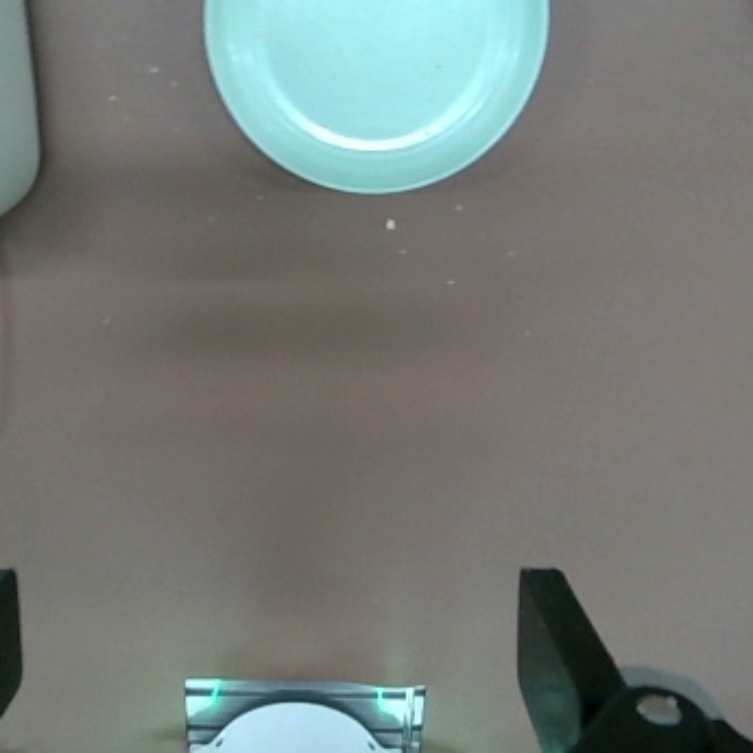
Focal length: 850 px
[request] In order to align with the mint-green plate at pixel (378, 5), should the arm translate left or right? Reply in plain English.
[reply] To reach the mint-green plate, the hand has to go right.
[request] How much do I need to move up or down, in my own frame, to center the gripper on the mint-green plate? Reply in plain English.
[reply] In the tool frame, the mint-green plate's up/down displacement from the approach line is 7.4 inches up.
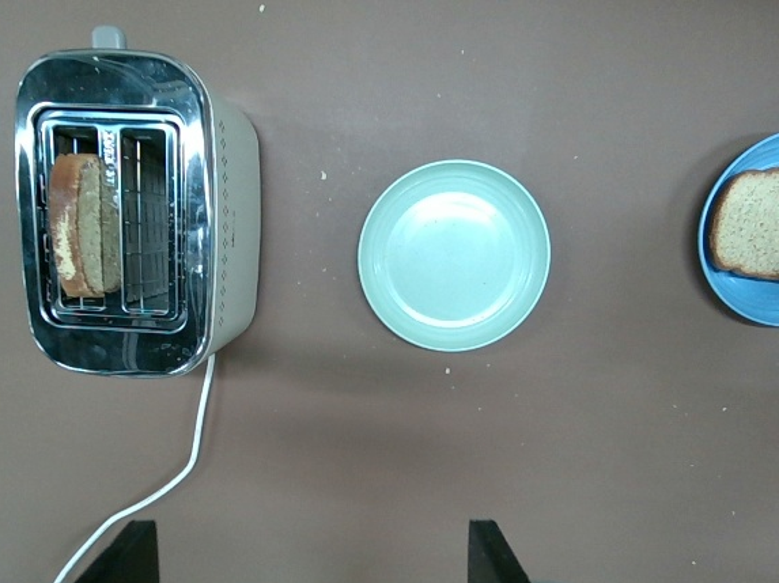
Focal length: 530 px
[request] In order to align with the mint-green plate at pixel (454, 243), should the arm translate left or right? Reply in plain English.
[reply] To reach the mint-green plate, the hand has to go right.
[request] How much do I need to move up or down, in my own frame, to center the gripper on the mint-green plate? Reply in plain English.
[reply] In the tool frame, the mint-green plate's up/down displacement from the approach line is 4.8 inches up.
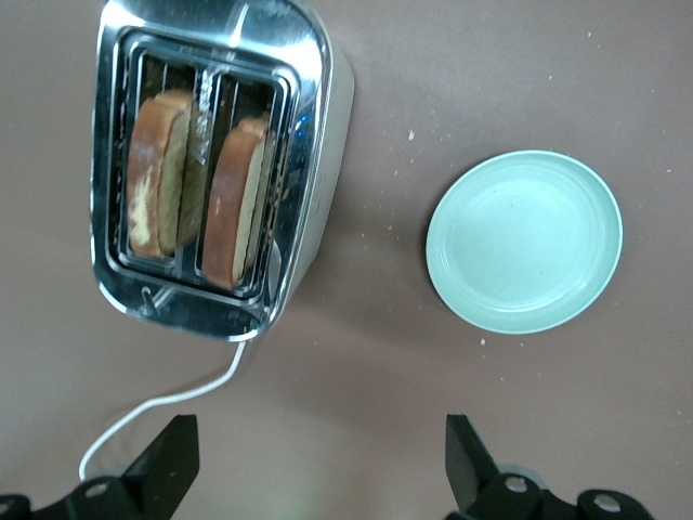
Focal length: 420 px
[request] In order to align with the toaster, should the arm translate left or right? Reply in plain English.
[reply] To reach the toaster, the hand has to go left.
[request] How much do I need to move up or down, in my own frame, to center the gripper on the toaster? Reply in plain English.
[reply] In the tool frame, the toaster's up/down displacement from the approach line is 7.1 inches up.
